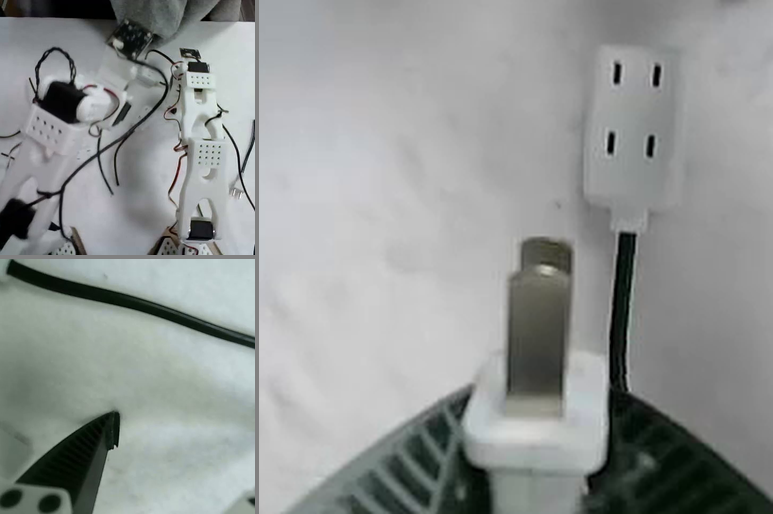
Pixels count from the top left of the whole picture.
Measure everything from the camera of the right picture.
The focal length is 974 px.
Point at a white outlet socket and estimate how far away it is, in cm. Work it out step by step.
Location: (631, 130)
Edge pixels: (629, 230), (633, 46)
Size in pixels = √((633 − 629)² + (230 − 46)²) = 184 px
True size ≈ 5.7 cm
Depth = focal length × true size / size in pixels = 974 × 5.7 / 184 = 30.2 cm
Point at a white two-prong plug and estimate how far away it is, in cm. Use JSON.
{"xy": [532, 392], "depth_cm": 11.3}
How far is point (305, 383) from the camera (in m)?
0.299
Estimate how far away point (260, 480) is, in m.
0.298
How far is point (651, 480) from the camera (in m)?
0.111
